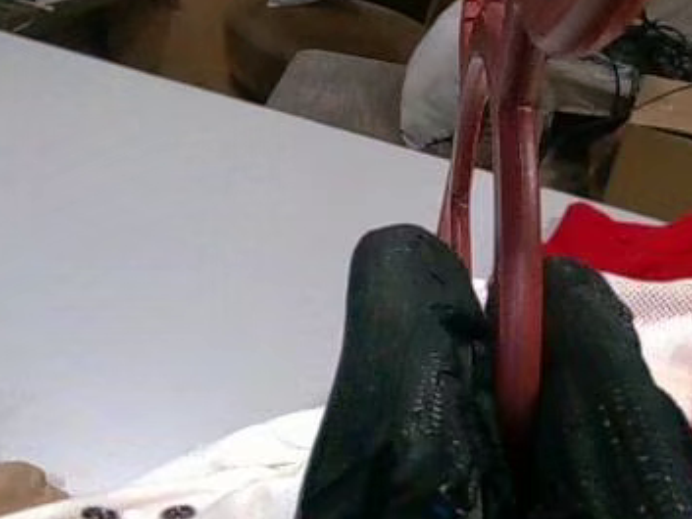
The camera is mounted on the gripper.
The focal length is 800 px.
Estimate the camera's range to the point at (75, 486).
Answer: 14.0 in
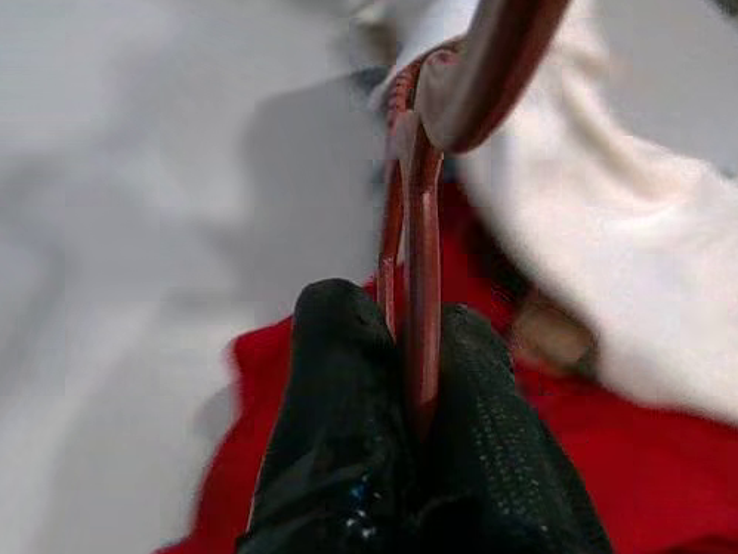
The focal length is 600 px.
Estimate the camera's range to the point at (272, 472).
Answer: 2.4 in
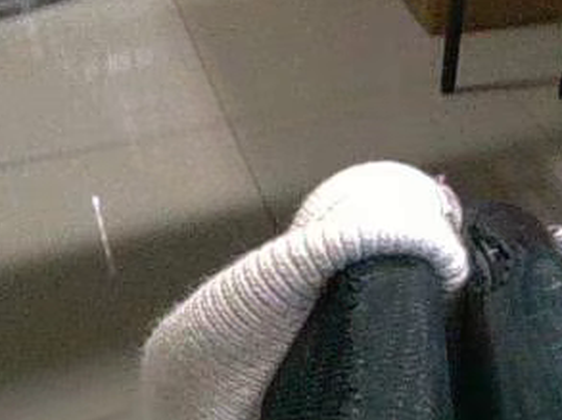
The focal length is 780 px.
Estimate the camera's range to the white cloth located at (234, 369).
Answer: 3.1 in
